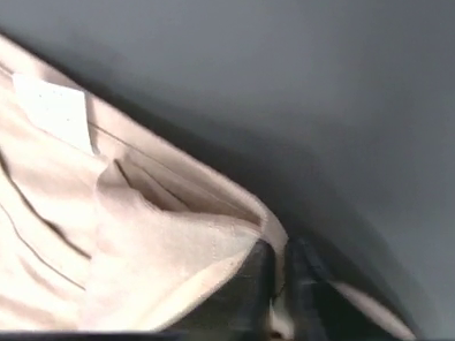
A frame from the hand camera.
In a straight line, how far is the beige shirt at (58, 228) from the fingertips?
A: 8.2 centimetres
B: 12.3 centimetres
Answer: B: 12.3 centimetres
